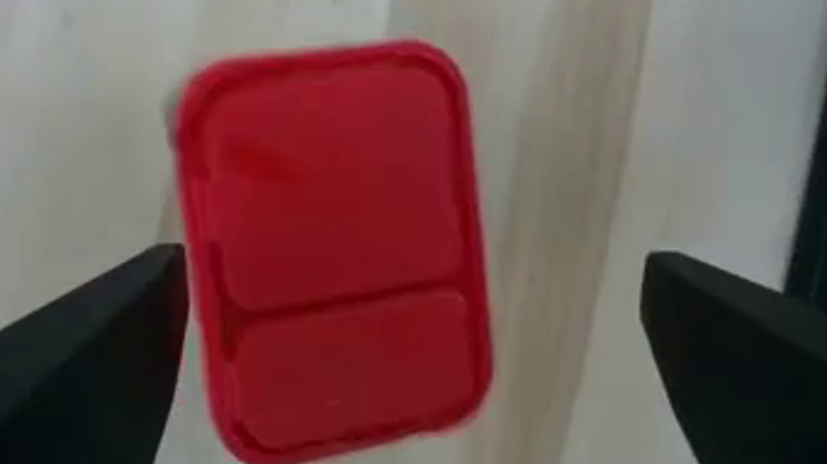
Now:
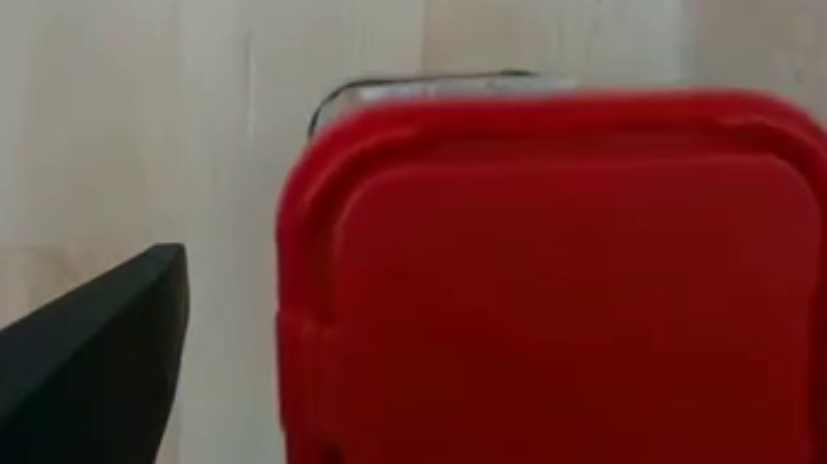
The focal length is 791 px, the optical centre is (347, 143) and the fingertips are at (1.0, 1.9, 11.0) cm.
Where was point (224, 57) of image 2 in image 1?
[50, 28]
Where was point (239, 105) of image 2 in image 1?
[56, 62]
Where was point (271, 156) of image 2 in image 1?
[76, 104]
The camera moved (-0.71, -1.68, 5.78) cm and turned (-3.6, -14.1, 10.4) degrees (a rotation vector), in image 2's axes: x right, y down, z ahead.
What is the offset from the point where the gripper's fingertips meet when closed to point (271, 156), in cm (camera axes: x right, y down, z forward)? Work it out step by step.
Match in image 1: (76, 104)
Lens distortion: small
Without the rotation = (76, 104) rotated by (3.6, 14.1, -10.4) degrees = (272, 87)
Disparity in y = 87 - 156 = -69 px
Pixels from centre = 87 - 143 = -56 px
Depth = (focal length × move down - pixels from centre × move ahead) / disparity = (791 × (-1.68) - (-56) × 5.78) / (-69) = (-1328.88 - (-323.68)) / (-69) = -1005.2 / (-69) = 14.6 cm
Right of the camera = (x - centre x) × depth / focal length = (271 - 347) × 14.6 / 791 = -1.4 cm
Down from the camera = (y - centre y) × depth / focal length = (156 - 143) × 14.6 / 791 = 0.2 cm
Offset = (right, down, depth) - fingertips = (-1.4, 0.2, 14.6) - (1.0, 1.9, 11.0) = (-2.4, -1.7, 3.6) cm
Would closing now pinch that exact spot? no
